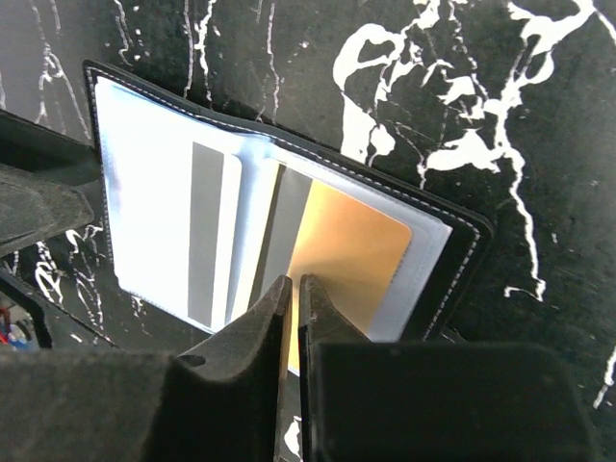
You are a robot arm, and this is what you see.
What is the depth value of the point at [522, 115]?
Close to 10.1 cm.
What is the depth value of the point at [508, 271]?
Close to 11.9 cm.
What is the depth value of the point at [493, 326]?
Close to 12.9 cm.
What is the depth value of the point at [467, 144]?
Close to 11.1 cm.
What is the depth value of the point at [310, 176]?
Close to 13.3 cm.
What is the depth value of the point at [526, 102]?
Close to 10.0 cm.
